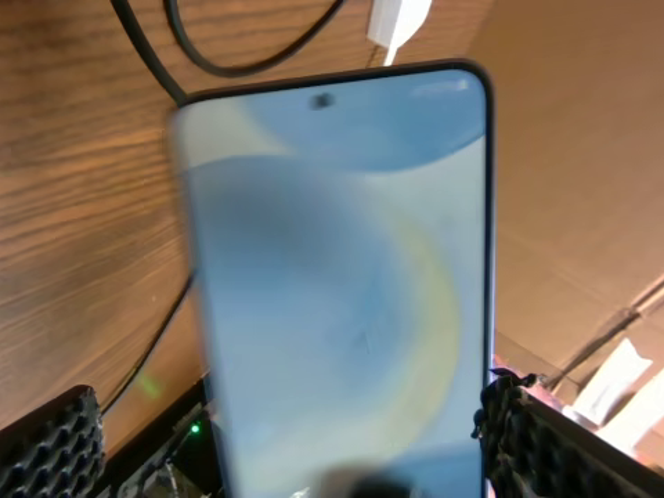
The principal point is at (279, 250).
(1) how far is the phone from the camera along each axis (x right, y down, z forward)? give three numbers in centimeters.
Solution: 1.4, -2.1, 10.9
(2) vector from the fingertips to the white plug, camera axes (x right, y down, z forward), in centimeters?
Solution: 8.3, -20.2, 24.6
